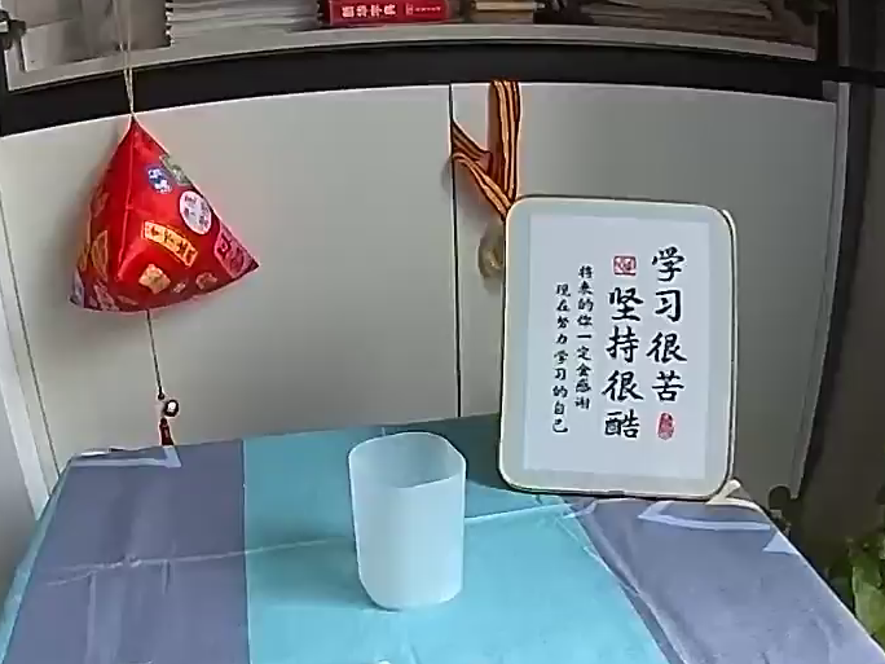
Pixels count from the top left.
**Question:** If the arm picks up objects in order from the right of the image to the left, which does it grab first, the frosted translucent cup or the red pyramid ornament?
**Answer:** the frosted translucent cup

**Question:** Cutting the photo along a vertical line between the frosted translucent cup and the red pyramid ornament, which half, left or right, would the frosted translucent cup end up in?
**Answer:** right

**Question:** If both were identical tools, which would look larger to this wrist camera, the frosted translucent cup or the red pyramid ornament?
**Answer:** the frosted translucent cup

